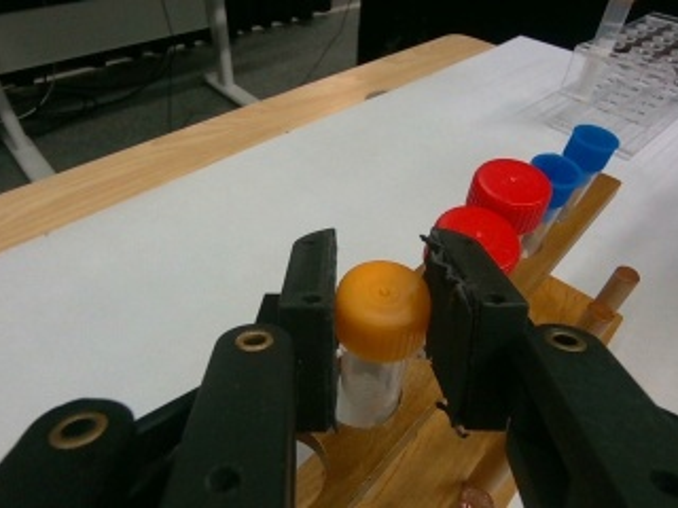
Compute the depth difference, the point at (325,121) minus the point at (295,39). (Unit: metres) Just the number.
-1.888
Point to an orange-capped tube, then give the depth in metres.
(382,312), 0.086m
